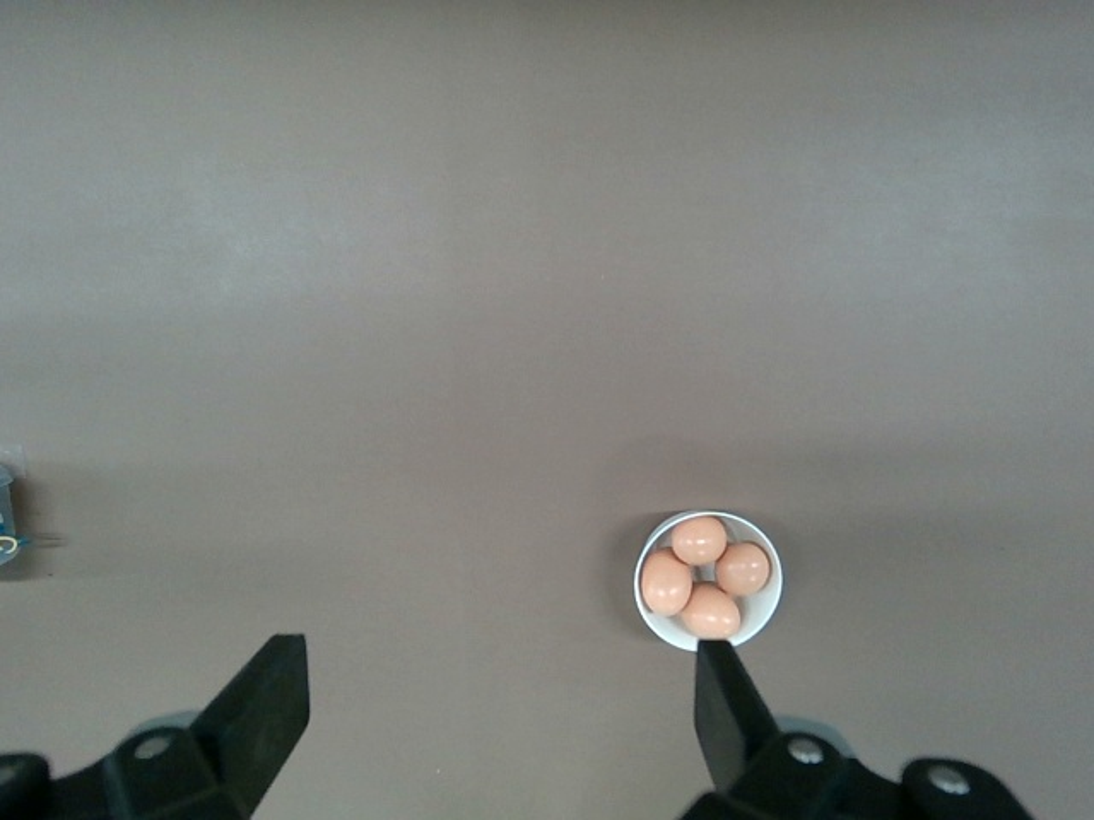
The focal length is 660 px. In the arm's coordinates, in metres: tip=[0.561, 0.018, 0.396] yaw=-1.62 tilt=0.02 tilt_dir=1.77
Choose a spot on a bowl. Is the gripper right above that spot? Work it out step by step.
Bowl: at (758, 607)
Going straight down, the gripper lands at: (541, 427)
Offset right in the picture ≈ 0.174 m
Offset up in the picture ≈ -0.143 m
Picture right, in the arm's axes = (cos(yaw), sin(yaw)) = (cos(-1.62), sin(-1.62)) = (-0.049, -0.999)
Picture up, in the arm's axes = (-sin(yaw), cos(yaw)) = (0.999, -0.049)
Move = offset right × picture right + offset up × picture up = 0.174 × (-0.049, -0.999) + (-0.143) × (0.999, -0.049) = (-0.151, -0.167) m
Goal = tip + move = (0.561, 0.018) + (-0.151, -0.167) = (0.410, -0.149) m
Length of the move = √((-0.151)² + (-0.167)²) = 0.225 m
Lined up (within 0.02 m)? 0.225 ≥ 0.02, so no
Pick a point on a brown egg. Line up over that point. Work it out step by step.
Brown egg: at (711, 615)
Going straight down, the gripper lands at: (541, 427)
Offset right in the picture ≈ 0.133 m
Offset up in the picture ≈ -0.143 m
Picture right, in the arm's axes = (cos(yaw), sin(yaw)) = (cos(-1.62), sin(-1.62)) = (-0.049, -0.999)
Picture up, in the arm's axes = (-sin(yaw), cos(yaw)) = (0.999, -0.049)
Move = offset right × picture right + offset up × picture up = 0.133 × (-0.049, -0.999) + (-0.143) × (0.999, -0.049) = (-0.149, -0.126) m
Goal = tip + move = (0.561, 0.018) + (-0.149, -0.126) = (0.412, -0.108) m
Length of the move = √((-0.149)² + (-0.126)²) = 0.195 m
Lined up to begin with (within 0.02 m)? 0.195 ≥ 0.02, so no
